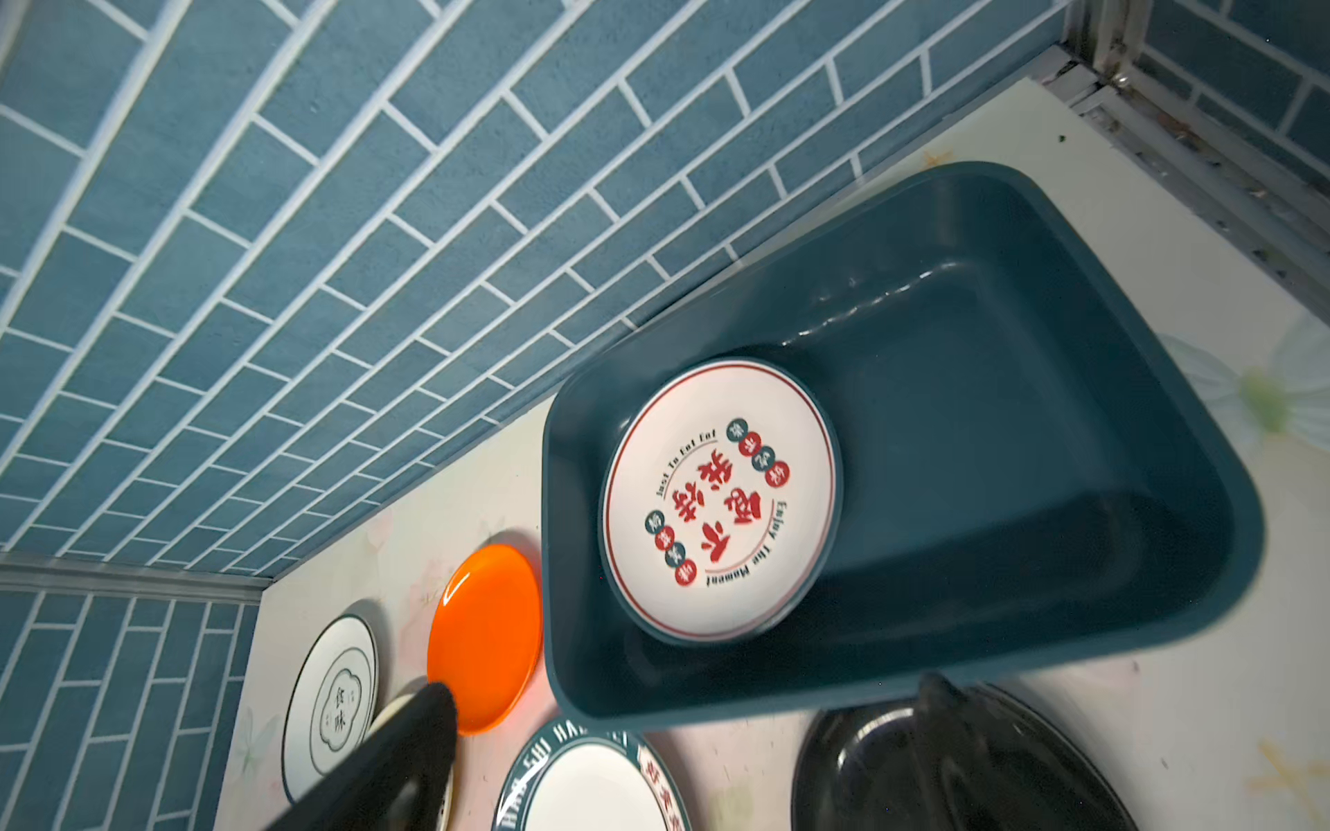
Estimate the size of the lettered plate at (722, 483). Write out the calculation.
Real size ≈ 19.1 cm
Opposite edges: (720, 359), (720, 641)
Size in the image = 641 - 359 = 282 px
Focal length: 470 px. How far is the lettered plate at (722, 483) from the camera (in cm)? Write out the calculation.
Distance from the camera = focal length · real size / size in the image = 470 · 19.1 / 282 = 31.8 cm
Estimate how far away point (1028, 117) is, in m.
0.336
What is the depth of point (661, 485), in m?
0.386
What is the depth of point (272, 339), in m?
0.414
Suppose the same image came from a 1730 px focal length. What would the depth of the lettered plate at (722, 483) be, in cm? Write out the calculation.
Distance from the camera = focal length · real size / size in the image = 1730 · 19.1 / 282 = 117.2 cm
